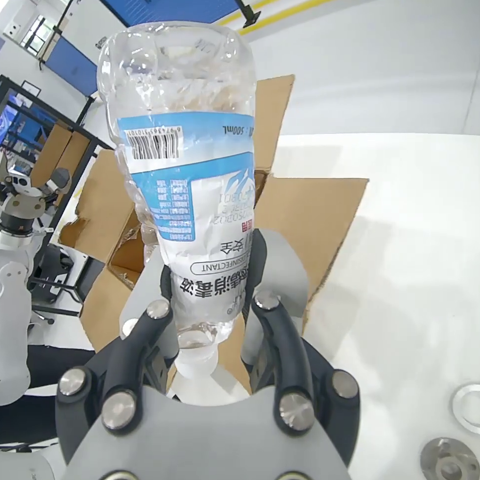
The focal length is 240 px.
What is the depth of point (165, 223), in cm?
9.2
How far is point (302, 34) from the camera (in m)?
1.62
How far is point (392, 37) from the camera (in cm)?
115.3
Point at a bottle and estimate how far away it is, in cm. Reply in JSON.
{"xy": [186, 163], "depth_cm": 8.0}
